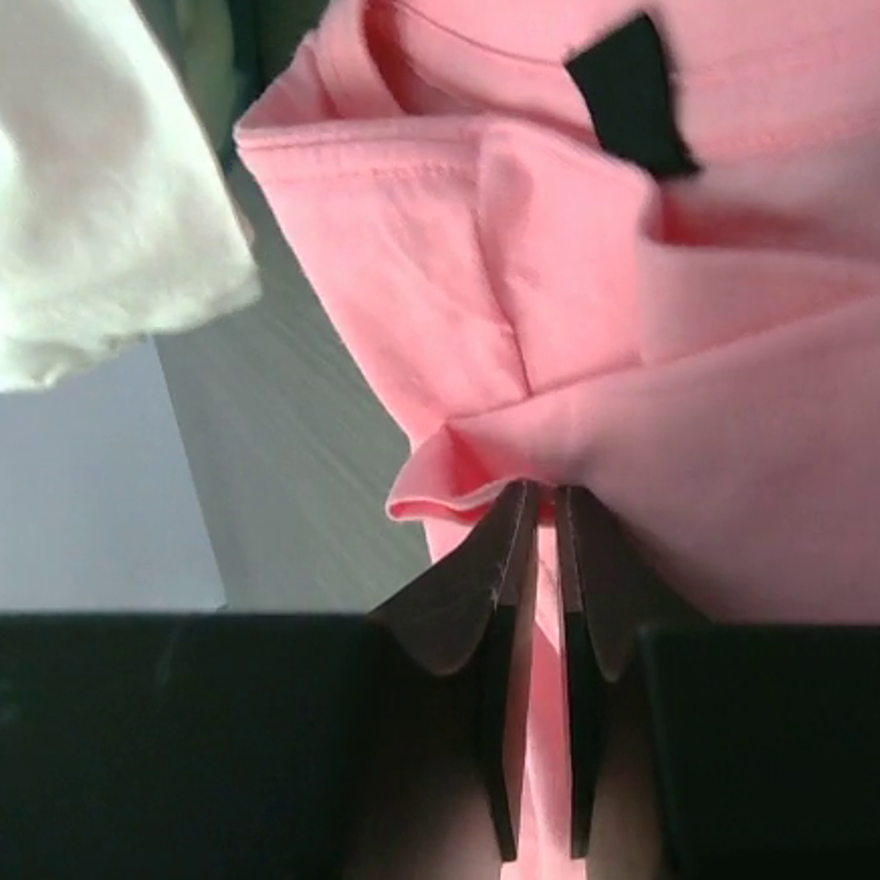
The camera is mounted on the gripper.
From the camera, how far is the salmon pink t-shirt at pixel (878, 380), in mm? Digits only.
93
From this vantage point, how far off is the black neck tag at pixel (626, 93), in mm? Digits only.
110
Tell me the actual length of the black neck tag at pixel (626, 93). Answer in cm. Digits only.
2.2
